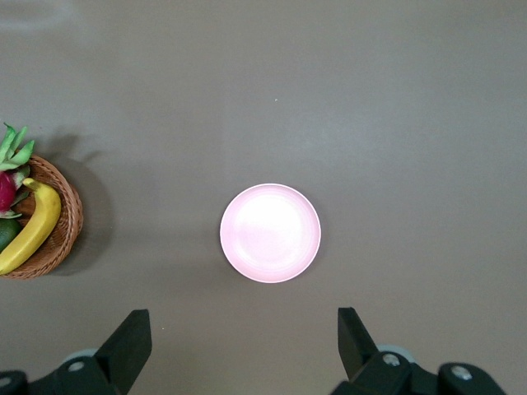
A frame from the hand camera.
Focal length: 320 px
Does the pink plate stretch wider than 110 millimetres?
Yes
